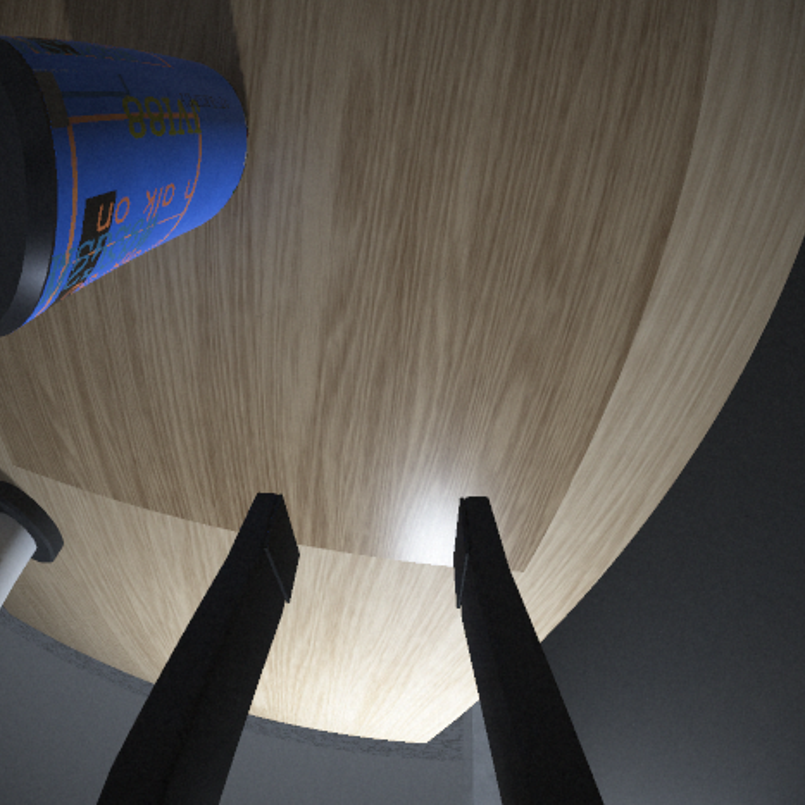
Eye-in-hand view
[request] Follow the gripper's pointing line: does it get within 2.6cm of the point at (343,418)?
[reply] no
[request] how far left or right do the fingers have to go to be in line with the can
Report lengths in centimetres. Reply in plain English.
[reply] 6cm to the left, approximately.
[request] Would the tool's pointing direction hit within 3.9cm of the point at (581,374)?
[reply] no
